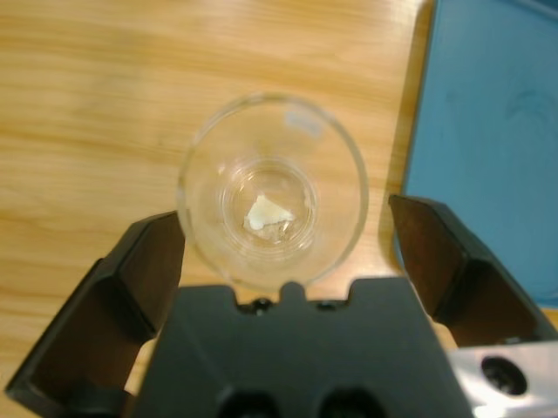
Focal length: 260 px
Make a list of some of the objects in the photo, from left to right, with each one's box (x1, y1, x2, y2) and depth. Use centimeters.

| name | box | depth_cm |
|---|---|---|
| clear glass cup | [178, 94, 368, 291] | 17.8 |
| blue plastic tray | [404, 0, 558, 307] | 19.0 |

